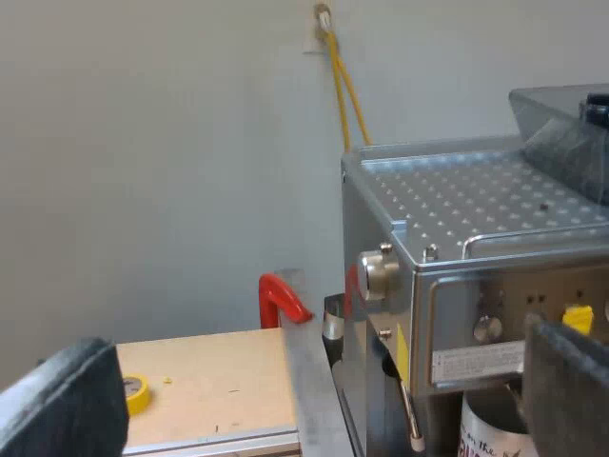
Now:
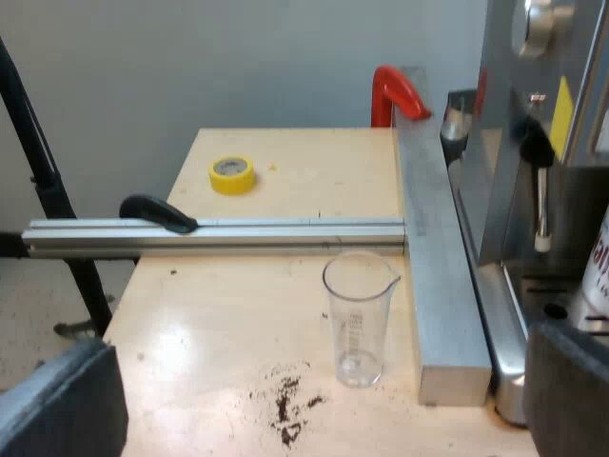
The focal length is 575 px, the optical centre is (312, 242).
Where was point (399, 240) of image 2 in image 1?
[294, 448]
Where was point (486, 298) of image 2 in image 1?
out of view
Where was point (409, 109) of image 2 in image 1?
[292, 313]
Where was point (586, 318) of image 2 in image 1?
out of view
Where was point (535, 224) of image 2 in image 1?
[408, 426]
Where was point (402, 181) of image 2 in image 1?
[292, 387]
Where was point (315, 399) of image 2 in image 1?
out of view
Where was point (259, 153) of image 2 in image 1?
[153, 368]
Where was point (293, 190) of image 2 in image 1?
[189, 404]
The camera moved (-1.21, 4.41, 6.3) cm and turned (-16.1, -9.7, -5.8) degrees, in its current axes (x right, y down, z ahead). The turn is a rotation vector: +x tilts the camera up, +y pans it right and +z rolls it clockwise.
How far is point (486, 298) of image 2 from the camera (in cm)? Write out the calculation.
In image 1: out of view, so can't triangulate
Depth by eye ~ 48.0 cm
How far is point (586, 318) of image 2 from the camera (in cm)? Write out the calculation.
In image 1: out of view, so can't triangulate
Depth by eye ~ 45.5 cm
